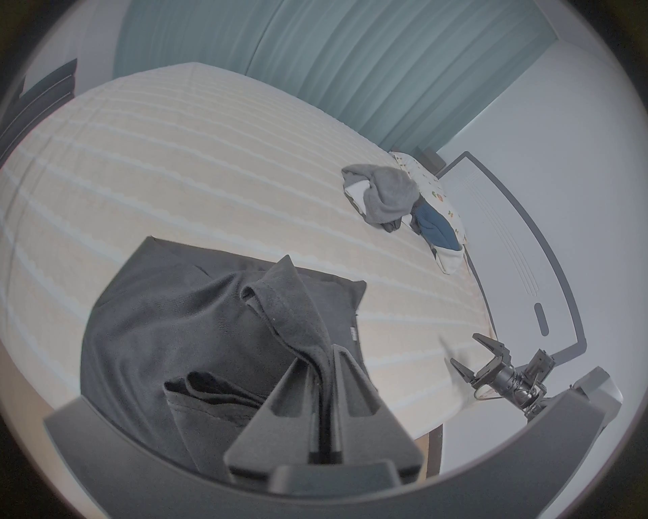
**How far off is the spot at <249, 223> from the spot at <228, 134> in cm?**
approximately 27.6 cm

**How far off is the spot at <400, 371> from the spot at <434, 243> in cm?**
approximately 48.3 cm

**How far off is the spot at <437, 225> from the spot at <262, 358> in cm?**
approximately 64.9 cm

**Quick one: depth of the spot at <400, 371> in cm?**
approximately 26.3 cm

**Judge whether the spot at <228, 134> lies more than 74 cm away from the camera. Yes or no?**
no

**closer one? the spot at <434, 243> / the spot at <201, 317>**
the spot at <201, 317>

**What's farther from the viewpoint: the spot at <249, 223> or the spot at <262, 358>?**
the spot at <249, 223>

**Distance of the spot at <437, 225> from the lens in cm?**
approximately 54.9 cm

